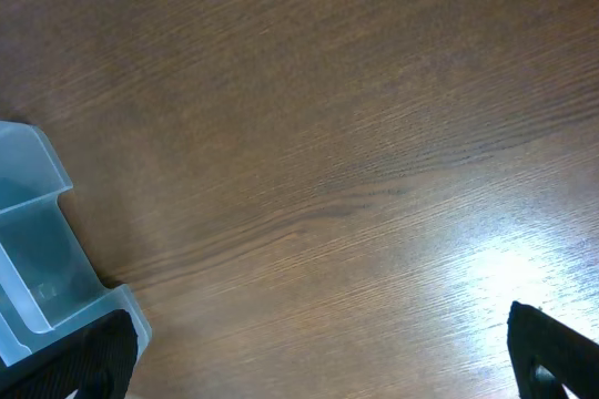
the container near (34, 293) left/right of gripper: Left
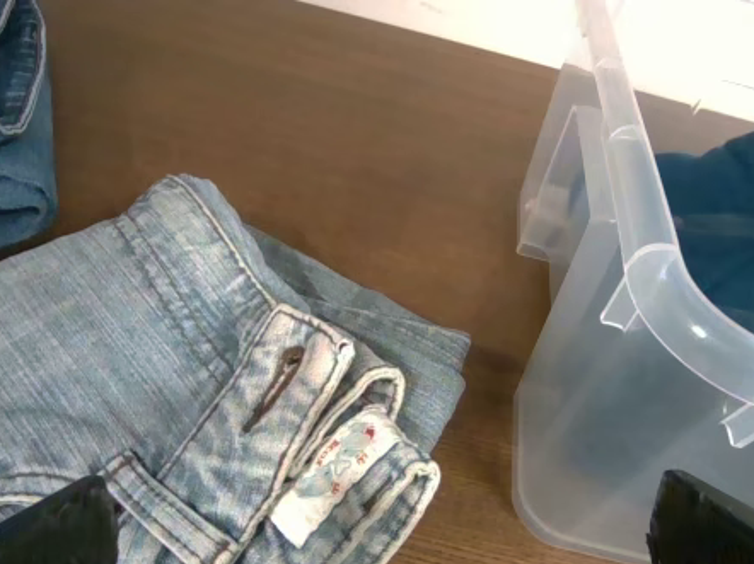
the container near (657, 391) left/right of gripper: Right
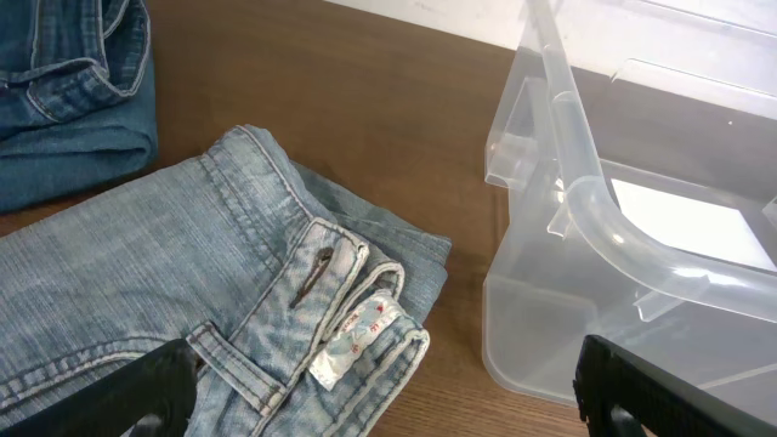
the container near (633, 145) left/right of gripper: Right
